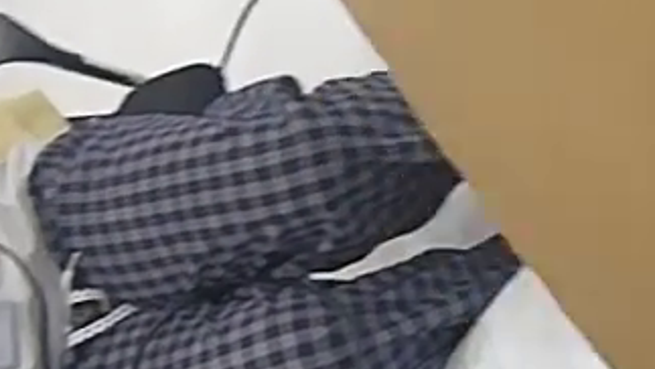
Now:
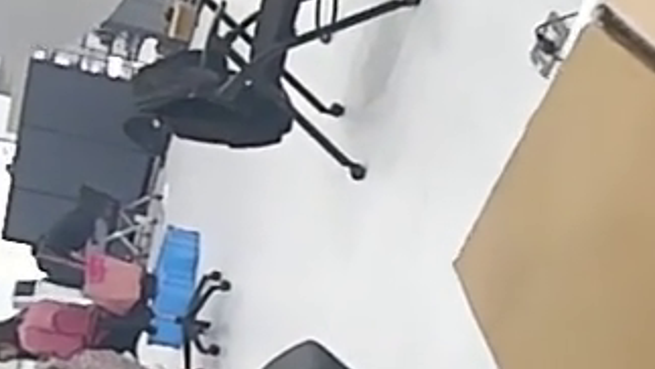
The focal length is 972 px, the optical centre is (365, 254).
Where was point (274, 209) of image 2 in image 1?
out of view
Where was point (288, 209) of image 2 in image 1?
out of view
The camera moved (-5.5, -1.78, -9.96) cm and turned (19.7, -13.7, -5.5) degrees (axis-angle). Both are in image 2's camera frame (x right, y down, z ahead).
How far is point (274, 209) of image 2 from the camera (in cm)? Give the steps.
Same point in image 1: out of view, so can't triangulate
Depth ≈ 397.2 cm
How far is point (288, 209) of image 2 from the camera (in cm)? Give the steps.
Same point in image 1: out of view, so can't triangulate
Depth ≈ 381.0 cm
